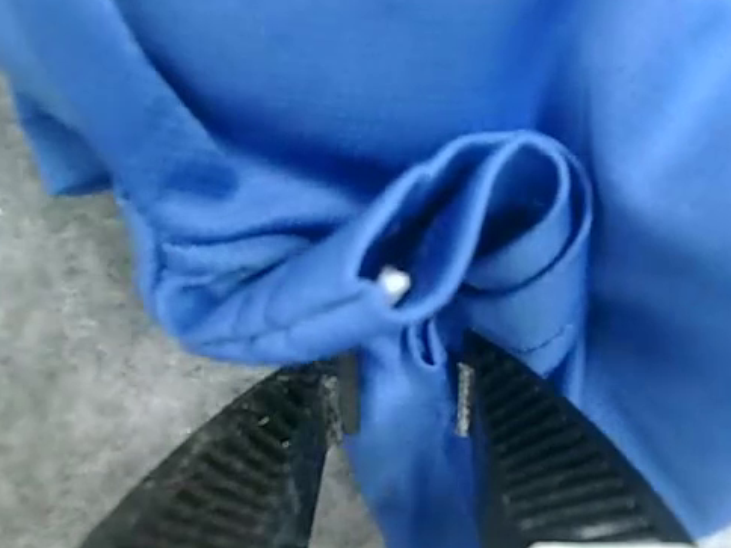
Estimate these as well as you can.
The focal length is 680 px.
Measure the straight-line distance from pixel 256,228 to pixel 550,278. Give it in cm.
Straight line: 5.0 centimetres.

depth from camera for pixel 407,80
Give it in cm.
It's 10.4 centimetres away.

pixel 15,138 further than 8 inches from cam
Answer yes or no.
No.

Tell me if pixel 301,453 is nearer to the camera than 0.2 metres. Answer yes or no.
Yes.

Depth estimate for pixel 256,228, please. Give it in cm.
Close to 11.3 centimetres.

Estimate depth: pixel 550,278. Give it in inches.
4.6 inches.

